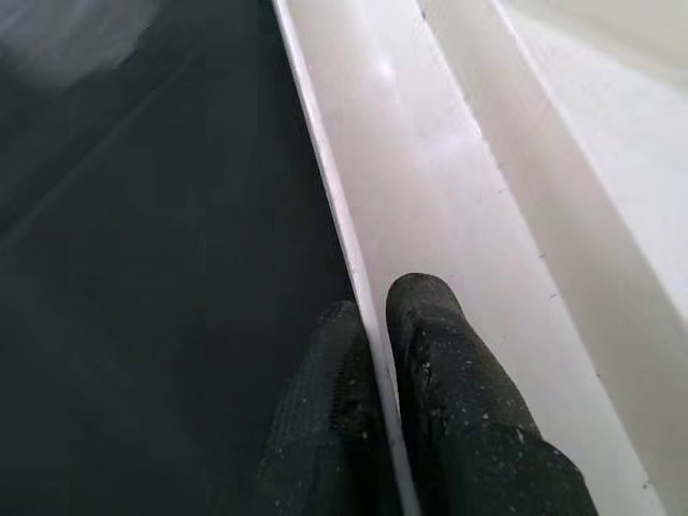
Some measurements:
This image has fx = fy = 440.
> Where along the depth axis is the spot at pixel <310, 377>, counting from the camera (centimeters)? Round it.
7 centimeters
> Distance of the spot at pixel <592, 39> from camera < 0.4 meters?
yes
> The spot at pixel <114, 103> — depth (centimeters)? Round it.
20 centimeters
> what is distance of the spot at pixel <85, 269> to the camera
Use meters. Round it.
0.16 meters
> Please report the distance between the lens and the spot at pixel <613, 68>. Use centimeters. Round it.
17 centimeters
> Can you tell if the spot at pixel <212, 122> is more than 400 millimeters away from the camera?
no
